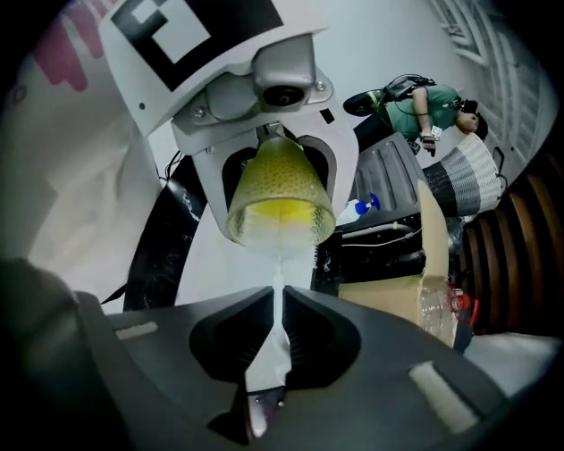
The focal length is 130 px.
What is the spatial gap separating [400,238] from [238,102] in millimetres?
697

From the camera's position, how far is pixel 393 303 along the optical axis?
236 millimetres

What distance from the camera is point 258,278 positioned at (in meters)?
0.292

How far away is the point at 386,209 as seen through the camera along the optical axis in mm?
519

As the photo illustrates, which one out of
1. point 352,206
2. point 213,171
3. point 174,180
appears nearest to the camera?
point 213,171

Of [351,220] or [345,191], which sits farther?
[351,220]

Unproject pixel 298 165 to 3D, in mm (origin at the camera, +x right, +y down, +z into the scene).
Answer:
(13, -47, 101)

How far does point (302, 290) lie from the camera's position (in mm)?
84

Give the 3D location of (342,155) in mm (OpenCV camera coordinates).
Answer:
(52, -59, 102)

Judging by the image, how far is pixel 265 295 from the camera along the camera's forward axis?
0.077m

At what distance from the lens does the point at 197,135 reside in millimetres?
84

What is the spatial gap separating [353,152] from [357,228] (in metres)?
0.625

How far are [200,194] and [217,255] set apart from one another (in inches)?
5.01

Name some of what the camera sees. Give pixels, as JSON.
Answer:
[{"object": "thin white brush handle", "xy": [277, 306]}]

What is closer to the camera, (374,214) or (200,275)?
(200,275)

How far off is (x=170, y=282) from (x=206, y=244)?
0.312 ft

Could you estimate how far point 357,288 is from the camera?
375 millimetres

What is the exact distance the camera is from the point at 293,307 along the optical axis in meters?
0.075
